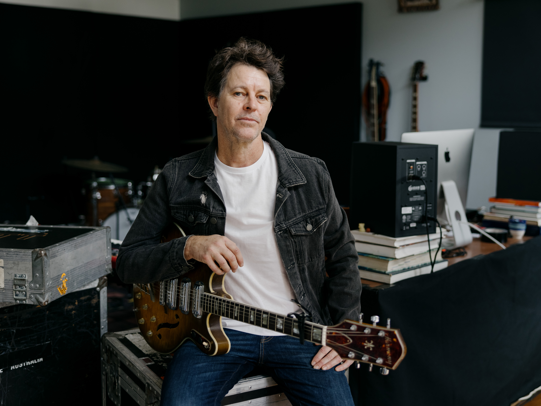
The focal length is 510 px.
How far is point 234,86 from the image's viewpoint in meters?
1.53

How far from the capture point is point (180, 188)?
160 centimetres

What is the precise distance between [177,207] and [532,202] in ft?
6.36

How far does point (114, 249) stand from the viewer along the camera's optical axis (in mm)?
2787

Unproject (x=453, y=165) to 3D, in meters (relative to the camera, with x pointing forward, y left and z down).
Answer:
(2.41, -0.87, -0.18)

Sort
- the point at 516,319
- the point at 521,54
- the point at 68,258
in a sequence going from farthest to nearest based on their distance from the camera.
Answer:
the point at 521,54, the point at 516,319, the point at 68,258

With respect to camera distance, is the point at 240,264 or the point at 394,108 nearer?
the point at 240,264

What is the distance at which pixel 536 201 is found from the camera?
264cm

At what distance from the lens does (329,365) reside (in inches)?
56.3

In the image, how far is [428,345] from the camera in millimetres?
1736

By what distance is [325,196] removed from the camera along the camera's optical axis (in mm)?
1575

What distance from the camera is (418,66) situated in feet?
15.7

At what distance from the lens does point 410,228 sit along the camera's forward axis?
1.86 m

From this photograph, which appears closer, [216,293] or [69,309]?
[216,293]

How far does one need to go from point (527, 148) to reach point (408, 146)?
4.08 ft

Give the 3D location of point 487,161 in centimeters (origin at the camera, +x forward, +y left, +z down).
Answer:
(449, -192, -37)

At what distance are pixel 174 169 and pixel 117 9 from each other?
18.3 ft

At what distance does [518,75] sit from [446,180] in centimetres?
245

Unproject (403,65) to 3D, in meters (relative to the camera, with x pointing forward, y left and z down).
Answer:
(4.96, -1.29, -1.34)

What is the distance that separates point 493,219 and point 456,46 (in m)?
2.46

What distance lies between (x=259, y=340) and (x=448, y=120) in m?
3.79

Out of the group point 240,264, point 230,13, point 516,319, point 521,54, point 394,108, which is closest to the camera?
point 240,264
